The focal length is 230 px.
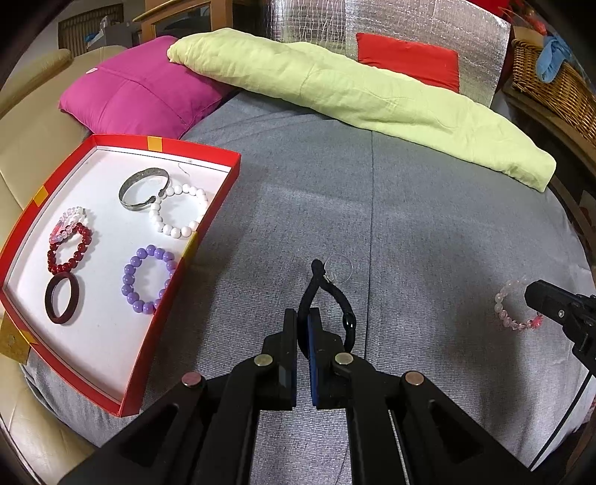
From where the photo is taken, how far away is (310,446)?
107mm

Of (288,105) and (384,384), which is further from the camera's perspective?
(288,105)

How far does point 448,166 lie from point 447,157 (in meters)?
0.04

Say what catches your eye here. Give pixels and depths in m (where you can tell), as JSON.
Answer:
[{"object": "red cushion", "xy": [406, 60]}, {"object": "silver bangle", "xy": [143, 188]}, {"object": "grey bedspread", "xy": [428, 224], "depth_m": 0.215}, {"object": "bracelet", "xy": [509, 310]}, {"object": "black cord", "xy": [330, 295]}, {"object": "wicker basket", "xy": [553, 86]}]

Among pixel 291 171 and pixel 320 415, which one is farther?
pixel 291 171

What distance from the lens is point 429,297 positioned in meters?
0.17

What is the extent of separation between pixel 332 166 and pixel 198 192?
160 millimetres

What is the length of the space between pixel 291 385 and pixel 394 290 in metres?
0.13

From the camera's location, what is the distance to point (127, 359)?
4.78 inches

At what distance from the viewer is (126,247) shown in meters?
0.17

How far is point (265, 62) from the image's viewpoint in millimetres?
273

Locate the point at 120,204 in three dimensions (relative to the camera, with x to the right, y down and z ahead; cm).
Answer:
(-19.2, -5.6, 18.9)

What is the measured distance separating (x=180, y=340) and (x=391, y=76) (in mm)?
517

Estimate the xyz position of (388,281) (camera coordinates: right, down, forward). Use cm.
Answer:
(7.4, 2.1, 17.5)

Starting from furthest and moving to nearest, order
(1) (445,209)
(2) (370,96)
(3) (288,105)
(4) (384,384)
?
(3) (288,105) → (2) (370,96) → (1) (445,209) → (4) (384,384)

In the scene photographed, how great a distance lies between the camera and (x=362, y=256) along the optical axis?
19.0 cm

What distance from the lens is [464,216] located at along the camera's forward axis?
0.731 ft

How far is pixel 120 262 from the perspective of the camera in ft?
0.52
